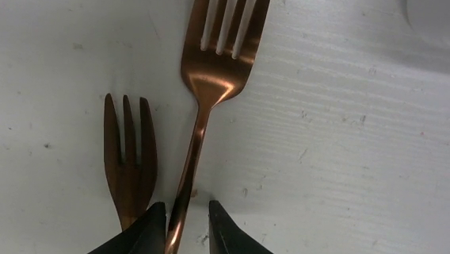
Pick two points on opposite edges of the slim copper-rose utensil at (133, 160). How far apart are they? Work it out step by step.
Physical span ≈ 2.3 cm
Edges: (105, 163), (156, 159)
Apparent span = √((156 - 105)² + (163 - 159)²) = 51 px
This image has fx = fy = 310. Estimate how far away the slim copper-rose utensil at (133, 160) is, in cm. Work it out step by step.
Distance = focal length · physical span / apparent span = 310 · 2.3 / 51 = 14.0 cm
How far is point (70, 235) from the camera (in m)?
0.167
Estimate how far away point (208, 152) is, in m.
0.137
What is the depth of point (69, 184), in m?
0.152
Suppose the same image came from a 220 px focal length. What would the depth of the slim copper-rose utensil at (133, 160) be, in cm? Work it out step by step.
Distance = focal length · physical span / apparent span = 220 · 2.3 / 51 = 9.9 cm
